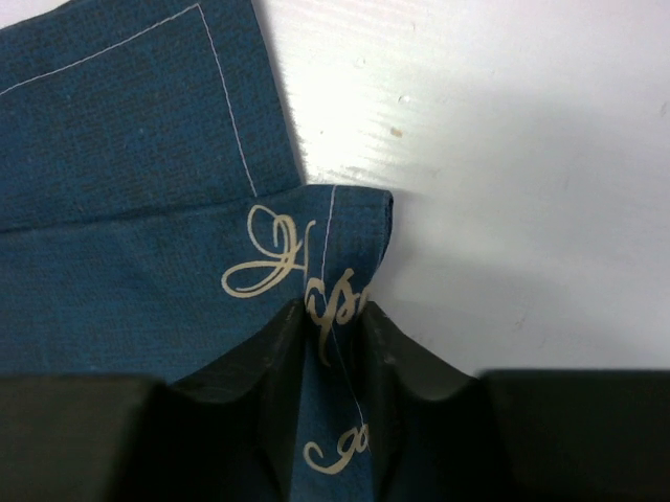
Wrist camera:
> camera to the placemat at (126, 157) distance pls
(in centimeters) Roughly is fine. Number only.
14
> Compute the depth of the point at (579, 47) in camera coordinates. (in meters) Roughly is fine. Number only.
0.12
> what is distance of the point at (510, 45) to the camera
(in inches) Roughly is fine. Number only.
5
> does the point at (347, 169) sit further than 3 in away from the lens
Yes.
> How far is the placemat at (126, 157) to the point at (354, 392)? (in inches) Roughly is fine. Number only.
4
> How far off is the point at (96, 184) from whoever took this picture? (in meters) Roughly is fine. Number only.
0.15
